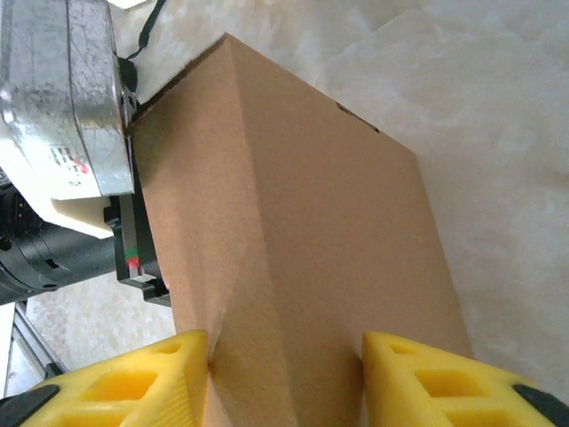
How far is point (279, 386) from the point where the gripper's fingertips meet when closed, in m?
0.017

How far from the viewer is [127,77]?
1.321ft

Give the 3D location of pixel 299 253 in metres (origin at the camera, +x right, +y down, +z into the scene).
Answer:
(0.004, 0.009, 0.088)

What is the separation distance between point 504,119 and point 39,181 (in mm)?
201

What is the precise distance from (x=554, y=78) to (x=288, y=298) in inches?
6.89

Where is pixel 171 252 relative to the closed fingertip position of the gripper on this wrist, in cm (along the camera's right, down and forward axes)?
(-3.5, -2.5, 1.2)

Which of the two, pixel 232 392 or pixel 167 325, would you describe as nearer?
pixel 232 392

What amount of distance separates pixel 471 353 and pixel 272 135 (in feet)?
0.530

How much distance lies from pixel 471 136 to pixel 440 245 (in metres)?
0.061

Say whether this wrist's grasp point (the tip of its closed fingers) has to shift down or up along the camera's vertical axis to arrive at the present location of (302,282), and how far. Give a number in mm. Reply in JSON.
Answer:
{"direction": "up", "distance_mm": 19}

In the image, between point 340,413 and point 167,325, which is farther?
point 167,325

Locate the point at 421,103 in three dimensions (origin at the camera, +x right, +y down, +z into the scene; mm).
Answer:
(81, -67, 204)

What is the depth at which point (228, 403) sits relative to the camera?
0.282 ft

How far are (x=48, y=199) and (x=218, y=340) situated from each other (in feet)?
0.202

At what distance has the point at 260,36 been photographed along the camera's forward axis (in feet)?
0.953

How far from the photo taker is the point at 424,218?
182 millimetres

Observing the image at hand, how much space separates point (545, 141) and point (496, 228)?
0.153ft

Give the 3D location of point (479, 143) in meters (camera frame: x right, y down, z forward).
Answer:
(0.104, -0.039, 0.184)

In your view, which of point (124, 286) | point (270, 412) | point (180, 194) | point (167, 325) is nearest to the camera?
point (270, 412)

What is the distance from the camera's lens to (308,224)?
9.5cm

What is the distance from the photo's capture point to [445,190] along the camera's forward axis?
0.194 metres

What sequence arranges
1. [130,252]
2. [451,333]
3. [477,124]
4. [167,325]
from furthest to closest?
[167,325] → [477,124] → [451,333] → [130,252]

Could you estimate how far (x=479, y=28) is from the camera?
186 millimetres

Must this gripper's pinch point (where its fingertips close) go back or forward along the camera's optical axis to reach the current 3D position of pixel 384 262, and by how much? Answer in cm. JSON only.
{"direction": "forward", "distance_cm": 3.4}

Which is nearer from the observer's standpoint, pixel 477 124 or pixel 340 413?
pixel 340 413

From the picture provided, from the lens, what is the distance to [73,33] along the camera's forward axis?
0.264 ft

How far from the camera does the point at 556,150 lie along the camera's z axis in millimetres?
164
